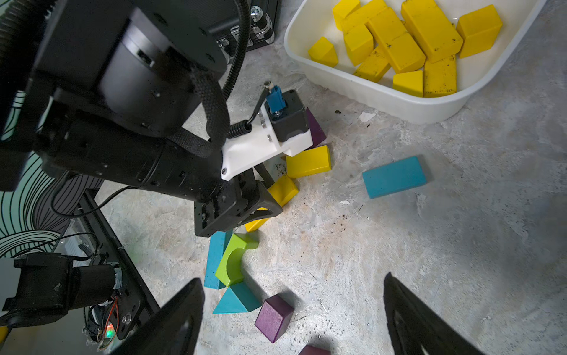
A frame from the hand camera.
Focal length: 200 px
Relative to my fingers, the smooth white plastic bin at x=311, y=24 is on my right.
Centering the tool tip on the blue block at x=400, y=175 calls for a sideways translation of 0.123 meters right.
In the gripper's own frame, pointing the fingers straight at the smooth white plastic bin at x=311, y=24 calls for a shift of 0.033 meters right and 0.144 meters up.
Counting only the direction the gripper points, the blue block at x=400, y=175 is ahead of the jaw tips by 0.137 meters.
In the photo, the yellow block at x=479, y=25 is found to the right of the gripper.
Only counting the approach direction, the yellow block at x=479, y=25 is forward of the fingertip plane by 0.195 meters.
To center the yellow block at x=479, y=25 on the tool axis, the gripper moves 0.201 meters right and 0.127 meters up.
